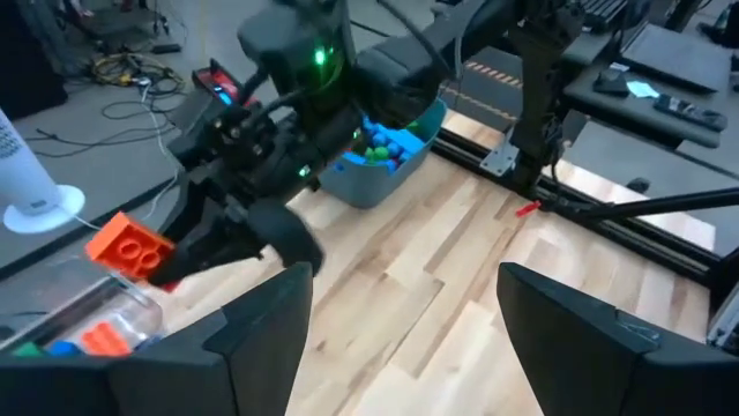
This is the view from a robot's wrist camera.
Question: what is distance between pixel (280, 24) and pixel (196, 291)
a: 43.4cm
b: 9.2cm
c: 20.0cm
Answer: a: 43.4cm

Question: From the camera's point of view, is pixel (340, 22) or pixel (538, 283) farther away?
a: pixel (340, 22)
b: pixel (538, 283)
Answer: a: pixel (340, 22)

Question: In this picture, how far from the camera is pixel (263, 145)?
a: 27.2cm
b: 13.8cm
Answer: a: 27.2cm

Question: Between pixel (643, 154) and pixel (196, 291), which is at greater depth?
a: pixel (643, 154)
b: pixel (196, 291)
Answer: a: pixel (643, 154)

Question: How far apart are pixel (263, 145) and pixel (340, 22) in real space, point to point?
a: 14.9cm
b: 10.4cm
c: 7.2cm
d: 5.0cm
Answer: b: 10.4cm

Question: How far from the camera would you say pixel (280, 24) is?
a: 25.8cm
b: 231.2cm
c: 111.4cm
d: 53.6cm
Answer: a: 25.8cm

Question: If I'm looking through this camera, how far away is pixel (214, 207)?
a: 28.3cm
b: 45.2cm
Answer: a: 28.3cm

